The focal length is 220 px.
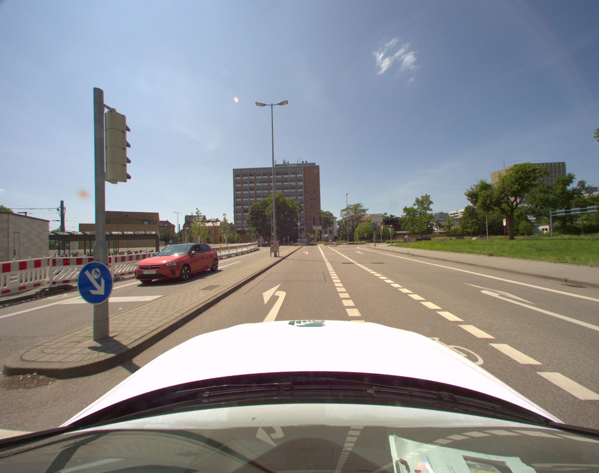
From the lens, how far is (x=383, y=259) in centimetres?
1661

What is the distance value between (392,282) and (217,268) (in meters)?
8.25

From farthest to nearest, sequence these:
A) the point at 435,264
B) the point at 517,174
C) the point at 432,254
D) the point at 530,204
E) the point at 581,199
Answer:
1. the point at 530,204
2. the point at 581,199
3. the point at 517,174
4. the point at 432,254
5. the point at 435,264

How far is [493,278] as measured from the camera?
8.29 m

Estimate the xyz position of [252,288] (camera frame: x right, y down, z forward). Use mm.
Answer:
(-1593, 1646, 6972)

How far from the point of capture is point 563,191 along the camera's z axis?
6734 centimetres

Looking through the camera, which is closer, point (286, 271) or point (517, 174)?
point (286, 271)

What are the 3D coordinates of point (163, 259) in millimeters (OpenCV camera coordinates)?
(-5302, 894, 8446)

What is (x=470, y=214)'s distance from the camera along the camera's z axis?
73.9 m

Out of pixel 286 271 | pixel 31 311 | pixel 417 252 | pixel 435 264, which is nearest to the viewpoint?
pixel 31 311

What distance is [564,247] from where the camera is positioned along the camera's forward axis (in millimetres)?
18051

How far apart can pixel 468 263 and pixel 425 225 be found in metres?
68.2

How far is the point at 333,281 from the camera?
805cm

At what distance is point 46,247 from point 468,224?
265 feet

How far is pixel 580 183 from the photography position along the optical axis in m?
65.2

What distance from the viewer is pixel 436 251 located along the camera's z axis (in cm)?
2115

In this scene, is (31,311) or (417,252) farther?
(417,252)

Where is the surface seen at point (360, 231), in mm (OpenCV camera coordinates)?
(18812, -1212, 74744)

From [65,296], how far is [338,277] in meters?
8.99

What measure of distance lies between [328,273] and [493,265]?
8.55m

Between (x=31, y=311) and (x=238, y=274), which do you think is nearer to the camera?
(x=31, y=311)

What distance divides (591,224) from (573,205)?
9882mm

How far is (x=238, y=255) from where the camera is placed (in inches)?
957
